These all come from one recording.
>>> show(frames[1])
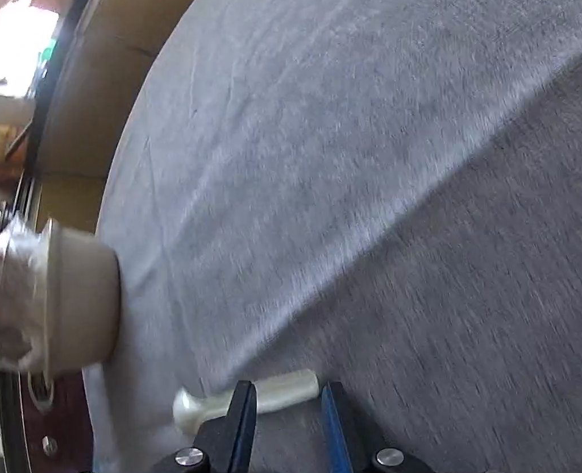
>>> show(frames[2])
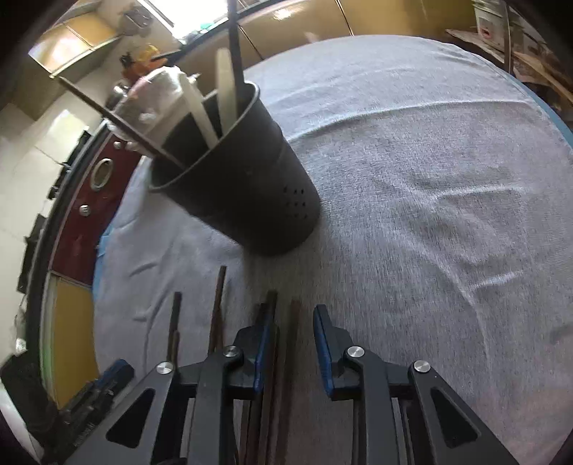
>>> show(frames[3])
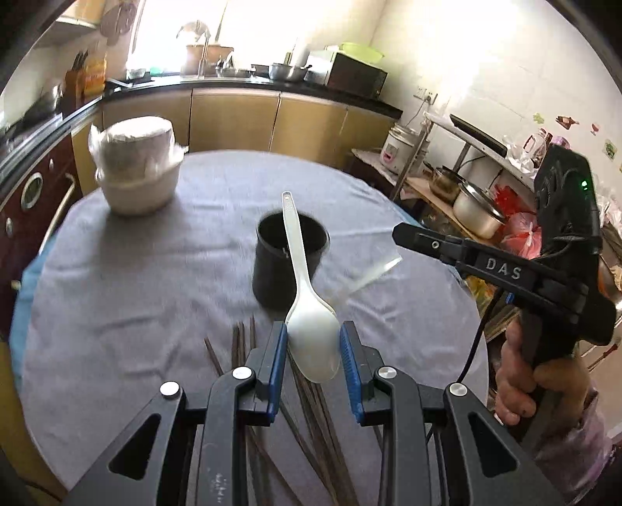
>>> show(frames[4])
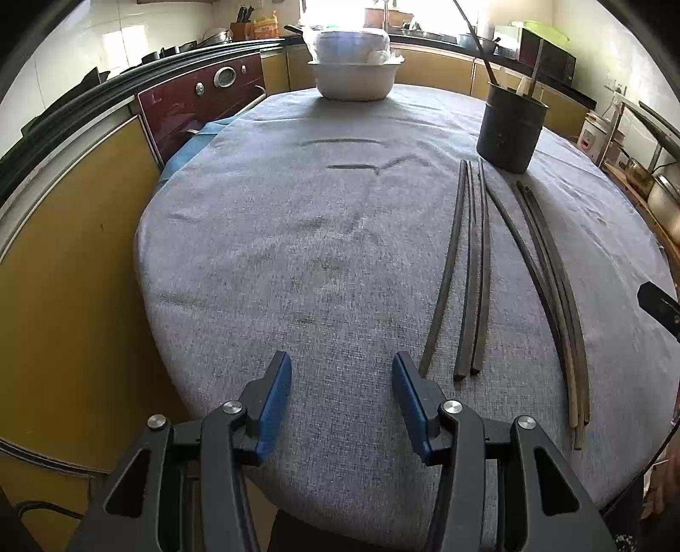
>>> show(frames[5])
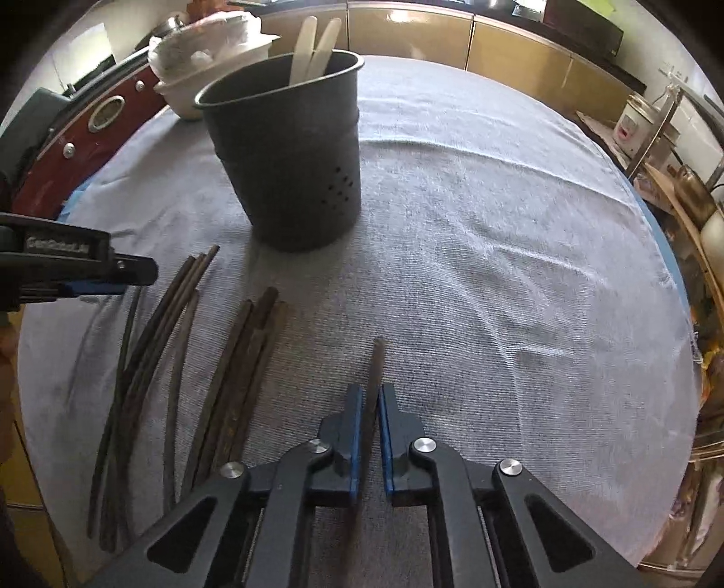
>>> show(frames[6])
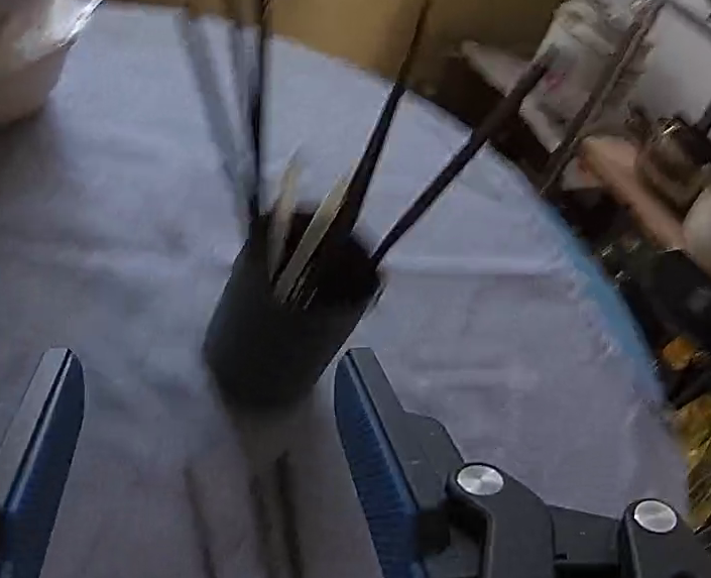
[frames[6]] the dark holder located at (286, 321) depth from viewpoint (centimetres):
31.3
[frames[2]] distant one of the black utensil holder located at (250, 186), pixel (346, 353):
black utensil holder located at (250, 186)
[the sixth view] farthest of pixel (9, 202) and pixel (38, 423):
pixel (9, 202)
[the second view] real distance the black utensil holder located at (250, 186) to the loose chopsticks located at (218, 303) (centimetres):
11.1
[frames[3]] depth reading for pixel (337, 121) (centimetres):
117.1
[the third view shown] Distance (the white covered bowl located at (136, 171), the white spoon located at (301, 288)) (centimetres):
33.6
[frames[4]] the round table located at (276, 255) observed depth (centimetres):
17.3
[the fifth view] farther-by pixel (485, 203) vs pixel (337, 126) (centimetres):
8.1
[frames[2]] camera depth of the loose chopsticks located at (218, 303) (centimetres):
17.4
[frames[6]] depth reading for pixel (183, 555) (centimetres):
29.4
